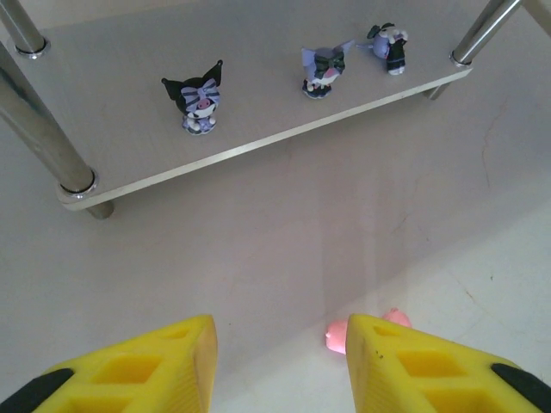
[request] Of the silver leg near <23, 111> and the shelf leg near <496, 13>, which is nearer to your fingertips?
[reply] silver leg
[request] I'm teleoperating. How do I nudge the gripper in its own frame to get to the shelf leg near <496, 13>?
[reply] 9.4 inches to the right / 4.1 inches up / 14.1 inches forward
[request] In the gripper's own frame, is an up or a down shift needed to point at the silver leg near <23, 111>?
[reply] up
